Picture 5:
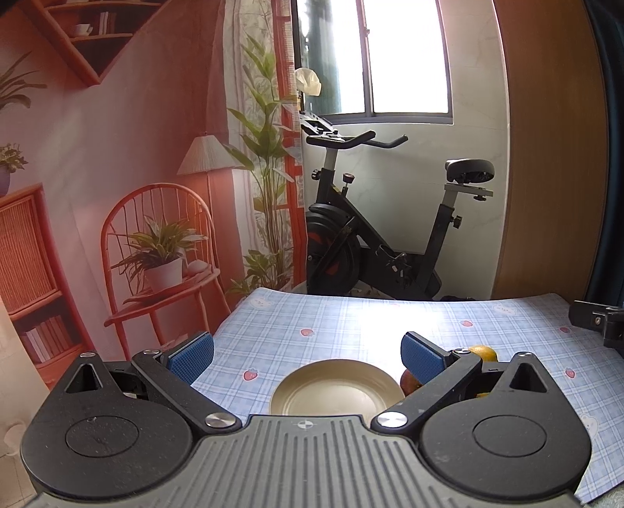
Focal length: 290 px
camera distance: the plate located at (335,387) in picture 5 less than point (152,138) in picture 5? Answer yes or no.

yes

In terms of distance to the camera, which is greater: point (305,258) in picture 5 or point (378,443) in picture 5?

It's point (305,258) in picture 5.

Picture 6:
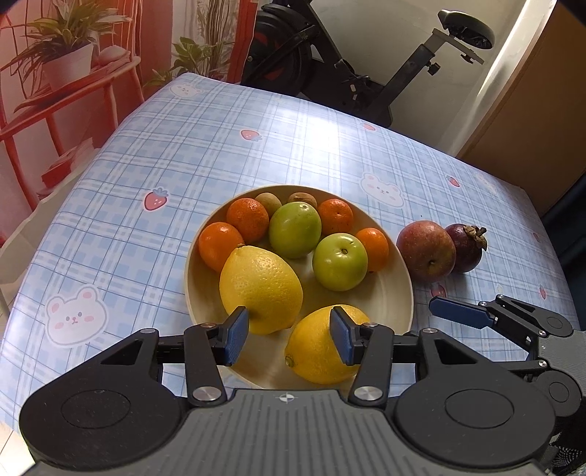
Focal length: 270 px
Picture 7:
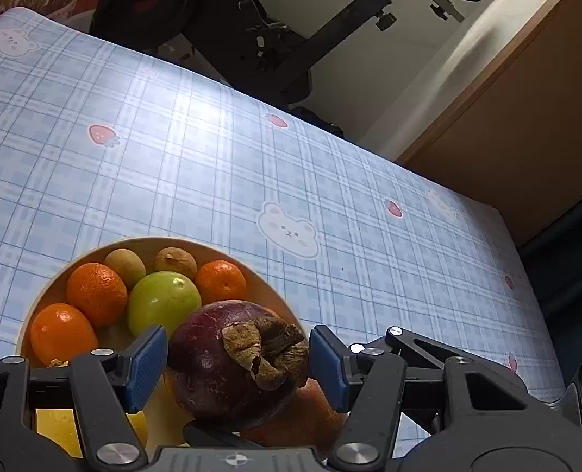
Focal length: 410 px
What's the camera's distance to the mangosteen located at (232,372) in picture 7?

Close to 14 cm.

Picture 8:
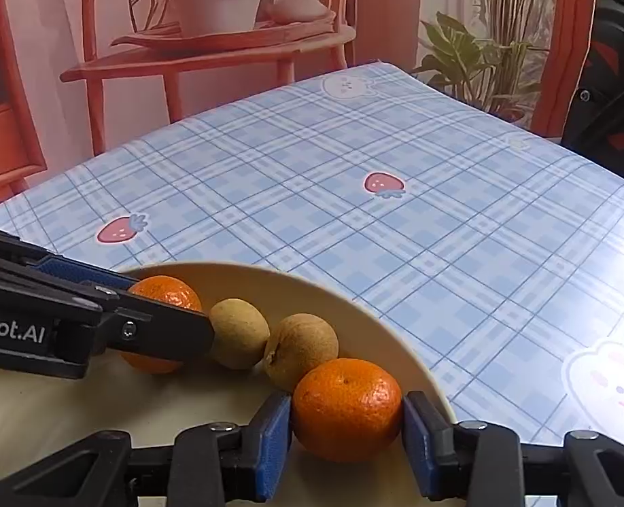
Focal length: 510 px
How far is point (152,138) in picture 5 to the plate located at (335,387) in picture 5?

Somewhere around 81 cm.

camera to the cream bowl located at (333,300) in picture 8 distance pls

19 cm, roughly.

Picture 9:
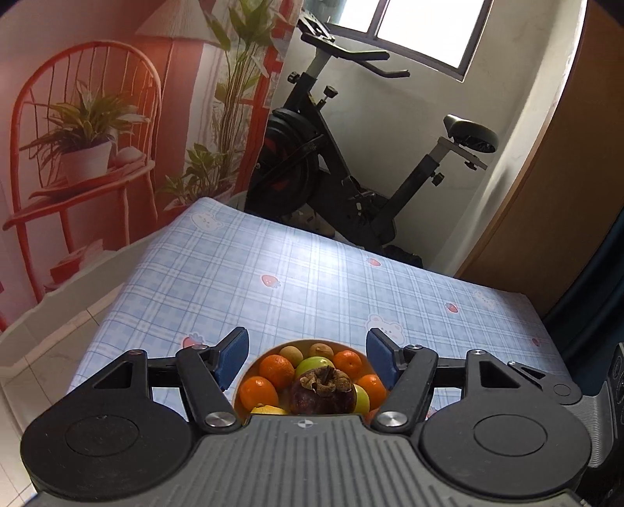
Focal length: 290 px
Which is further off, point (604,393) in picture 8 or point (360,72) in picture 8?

The farther one is point (360,72) in picture 8.

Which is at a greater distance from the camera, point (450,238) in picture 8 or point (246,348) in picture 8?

I'd go with point (450,238) in picture 8.

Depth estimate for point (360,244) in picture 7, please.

Maybe 42 cm.

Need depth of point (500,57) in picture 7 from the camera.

Looks like 59 cm.

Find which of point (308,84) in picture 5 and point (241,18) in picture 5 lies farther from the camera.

point (308,84) in picture 5

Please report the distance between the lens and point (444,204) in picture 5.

105 cm, roughly.

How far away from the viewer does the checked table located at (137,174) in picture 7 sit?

31 cm or so.

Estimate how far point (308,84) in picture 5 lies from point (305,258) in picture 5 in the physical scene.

107 cm or so.

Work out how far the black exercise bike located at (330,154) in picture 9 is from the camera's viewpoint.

Maybe 109 cm.

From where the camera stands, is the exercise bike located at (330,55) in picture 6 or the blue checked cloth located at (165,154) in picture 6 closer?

I'd say the blue checked cloth.

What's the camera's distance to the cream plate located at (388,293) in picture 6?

Roughly 24 cm from the viewpoint.

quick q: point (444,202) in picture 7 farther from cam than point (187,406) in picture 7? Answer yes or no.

yes

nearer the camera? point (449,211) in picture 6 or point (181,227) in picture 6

Point (181,227) in picture 6 is closer to the camera.

